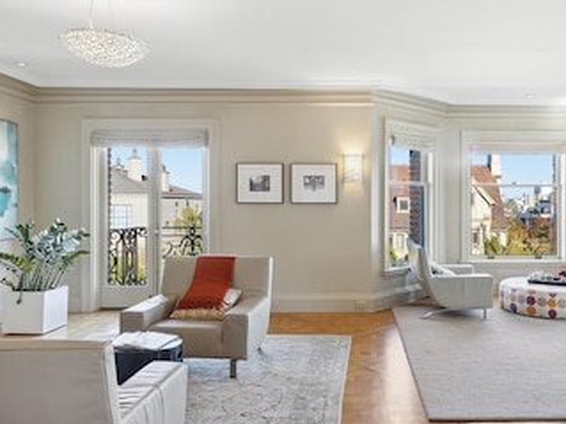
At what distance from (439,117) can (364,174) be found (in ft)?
5.22

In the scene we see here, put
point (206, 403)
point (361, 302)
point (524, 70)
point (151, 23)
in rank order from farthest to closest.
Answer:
point (361, 302)
point (524, 70)
point (151, 23)
point (206, 403)

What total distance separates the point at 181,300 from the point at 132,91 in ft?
10.6

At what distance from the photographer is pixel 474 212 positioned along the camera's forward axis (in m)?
7.19

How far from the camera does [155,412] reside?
7.65ft

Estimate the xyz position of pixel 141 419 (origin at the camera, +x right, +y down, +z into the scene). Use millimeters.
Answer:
(-533, 806, 2217)

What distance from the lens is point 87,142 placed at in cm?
674

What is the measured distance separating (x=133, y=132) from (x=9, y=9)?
2.46 metres

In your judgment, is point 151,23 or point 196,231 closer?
point 151,23

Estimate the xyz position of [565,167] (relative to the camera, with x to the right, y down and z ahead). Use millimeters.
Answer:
(3912, -614, 6945)

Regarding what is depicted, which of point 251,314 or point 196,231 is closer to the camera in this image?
point 251,314

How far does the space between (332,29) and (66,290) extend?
3943mm

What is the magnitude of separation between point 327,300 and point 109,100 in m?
3.49

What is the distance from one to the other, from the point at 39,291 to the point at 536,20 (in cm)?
522

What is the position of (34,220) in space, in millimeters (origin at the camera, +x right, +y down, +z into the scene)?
(-2812, 98, 6769)

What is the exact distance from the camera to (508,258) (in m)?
7.18

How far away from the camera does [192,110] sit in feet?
21.6

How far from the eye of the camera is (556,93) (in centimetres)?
626

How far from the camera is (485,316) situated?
18.7 ft

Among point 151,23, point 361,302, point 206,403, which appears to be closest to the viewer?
point 206,403

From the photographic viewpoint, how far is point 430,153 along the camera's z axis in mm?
6979

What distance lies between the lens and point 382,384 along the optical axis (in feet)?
12.6

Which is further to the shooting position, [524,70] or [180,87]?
[180,87]
